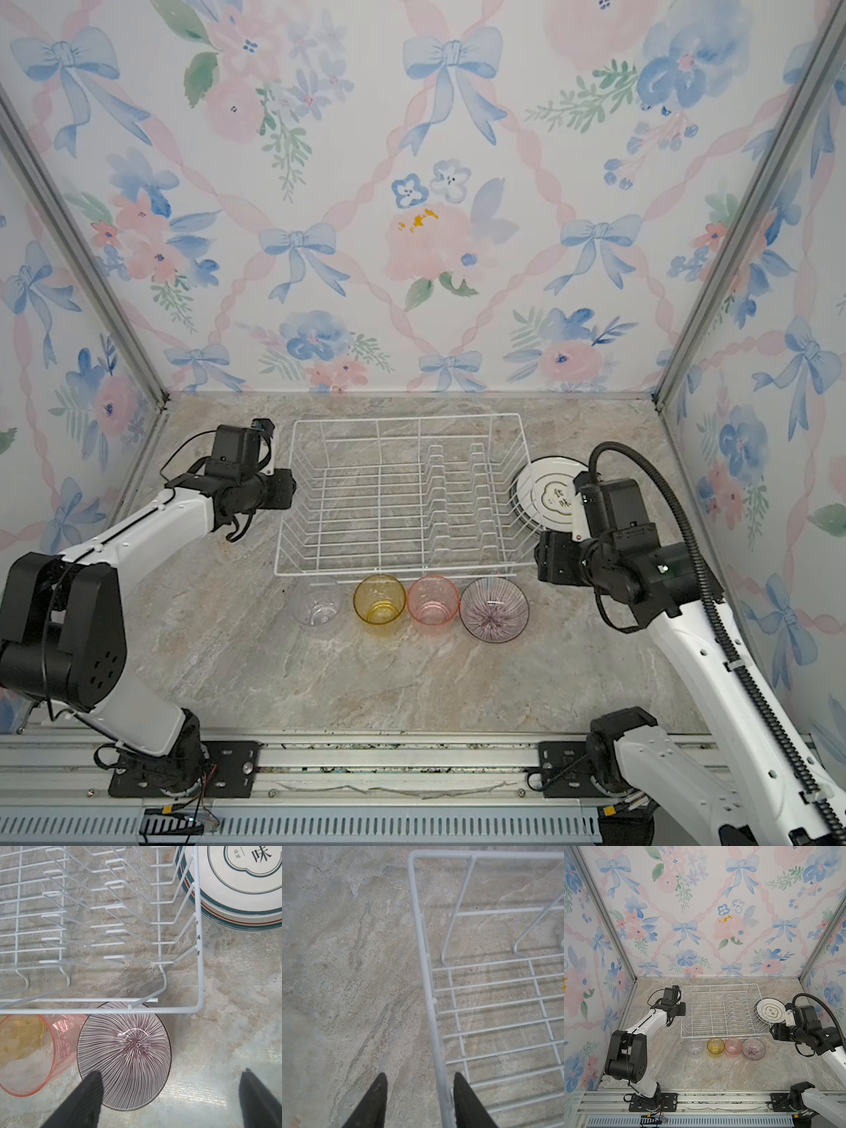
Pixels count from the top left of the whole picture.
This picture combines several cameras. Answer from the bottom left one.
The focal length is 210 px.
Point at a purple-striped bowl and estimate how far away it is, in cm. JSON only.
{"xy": [126, 1051], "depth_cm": 28.7}
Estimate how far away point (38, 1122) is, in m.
0.311
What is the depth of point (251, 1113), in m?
0.081
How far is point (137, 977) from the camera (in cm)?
30.1
